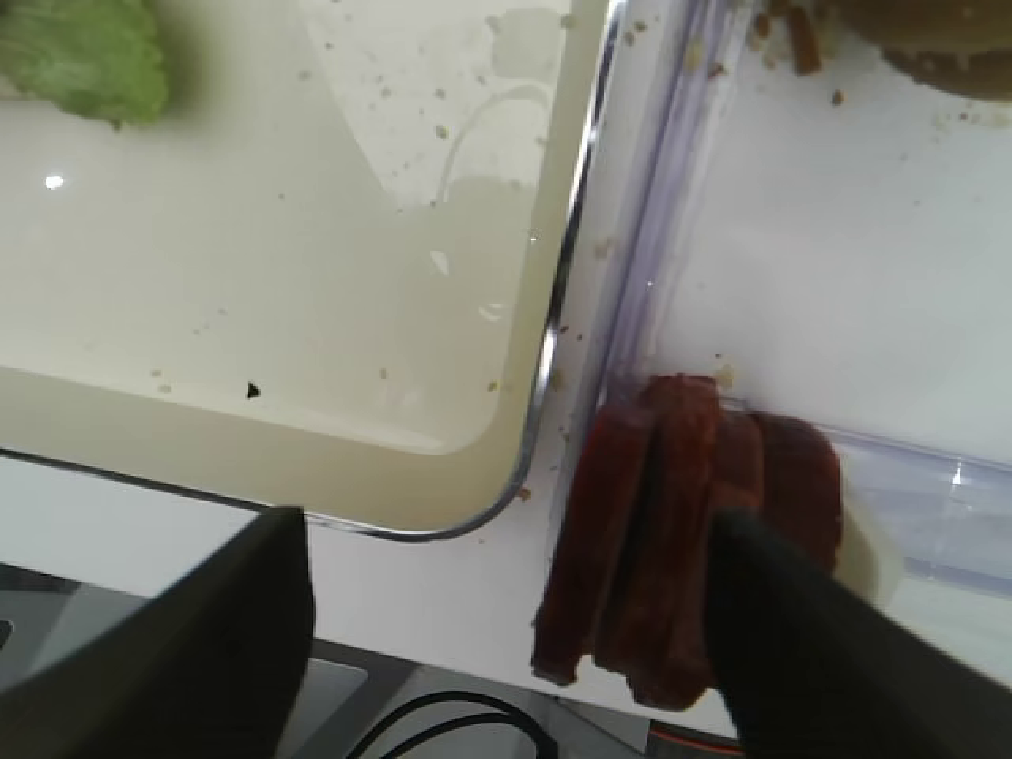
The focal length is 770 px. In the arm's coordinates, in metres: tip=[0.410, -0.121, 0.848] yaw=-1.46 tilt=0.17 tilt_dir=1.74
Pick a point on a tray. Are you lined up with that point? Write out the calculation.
Tray: pixel (282, 293)
Going straight down, the gripper lands at: (552, 403)
Error right in the image ≈ -0.071 m
Error up in the image ≈ 0.016 m
Image right, in the arm's axes = (cos(yaw), sin(yaw)) = (cos(-1.46), sin(-1.46)) = (0.111, -0.994)
Image up, in the arm's axes = (-sin(yaw), cos(yaw)) = (0.994, 0.111)
Move = error right × image right + error up × image up = -0.071 × (0.111, -0.994) + 0.016 × (0.994, 0.111) = (0.008, 0.072) m
New position = tip + move = (0.410, -0.121) + (0.008, 0.072) = (0.418, -0.049) m
Distance to move = √(0.008² + 0.072²) = 0.072 m
Lined up (within 0.02 m)? 0.072 ≥ 0.02, so no
